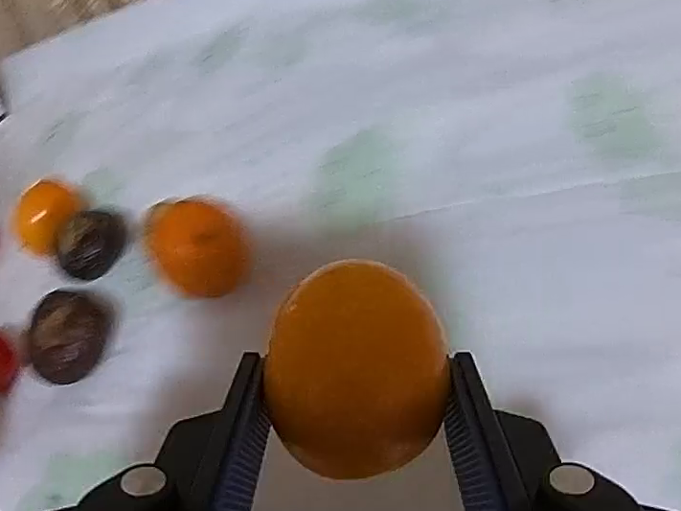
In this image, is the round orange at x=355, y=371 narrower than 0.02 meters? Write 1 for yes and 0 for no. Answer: 0
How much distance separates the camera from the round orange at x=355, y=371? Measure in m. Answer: 0.103 meters
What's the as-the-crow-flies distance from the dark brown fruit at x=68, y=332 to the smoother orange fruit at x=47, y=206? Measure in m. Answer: 0.091 meters
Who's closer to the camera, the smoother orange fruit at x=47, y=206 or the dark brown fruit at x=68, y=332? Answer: the dark brown fruit
